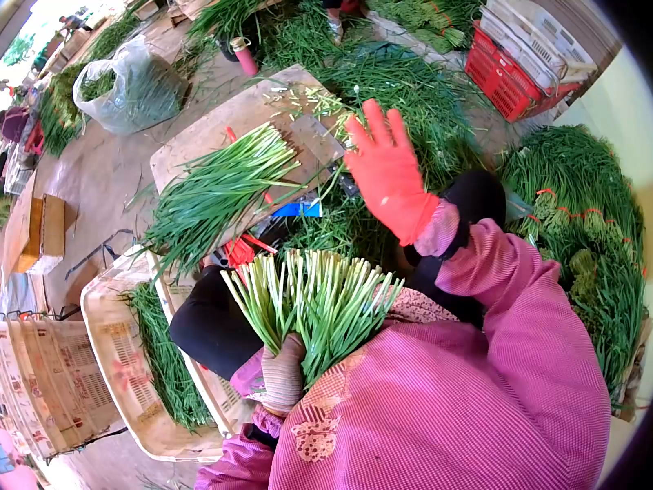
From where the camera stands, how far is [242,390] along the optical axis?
1.453ft

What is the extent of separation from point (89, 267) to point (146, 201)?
637 mm

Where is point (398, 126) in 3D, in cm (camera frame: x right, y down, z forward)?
(10.2, -16.1, 30.8)

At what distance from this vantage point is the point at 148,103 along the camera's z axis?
878 millimetres

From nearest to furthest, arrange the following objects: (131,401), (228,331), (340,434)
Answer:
(340,434), (228,331), (131,401)

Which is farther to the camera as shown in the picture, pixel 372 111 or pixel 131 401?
pixel 131 401

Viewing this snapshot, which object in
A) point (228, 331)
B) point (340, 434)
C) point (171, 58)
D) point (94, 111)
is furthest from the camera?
point (171, 58)

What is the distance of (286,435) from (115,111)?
1423 millimetres

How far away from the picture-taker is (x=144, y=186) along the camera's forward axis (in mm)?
1032

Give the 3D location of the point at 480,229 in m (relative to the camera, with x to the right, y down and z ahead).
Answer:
(0.191, -0.019, 0.266)

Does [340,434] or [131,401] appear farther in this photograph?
[131,401]

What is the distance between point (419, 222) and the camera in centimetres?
28.2

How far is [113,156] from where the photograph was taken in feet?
3.539

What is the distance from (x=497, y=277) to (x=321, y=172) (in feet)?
1.563

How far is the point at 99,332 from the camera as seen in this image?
0.582m

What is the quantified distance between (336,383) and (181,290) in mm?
558

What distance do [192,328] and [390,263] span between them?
0.557 metres

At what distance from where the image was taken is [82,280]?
97.2 cm

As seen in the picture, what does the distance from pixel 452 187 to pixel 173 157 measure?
789 mm

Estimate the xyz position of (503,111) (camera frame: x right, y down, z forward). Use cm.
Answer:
(92.4, -67.1, 90.3)

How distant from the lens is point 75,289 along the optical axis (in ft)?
3.029

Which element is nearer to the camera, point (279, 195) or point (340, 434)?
point (340, 434)

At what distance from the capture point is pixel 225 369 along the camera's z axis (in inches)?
17.40
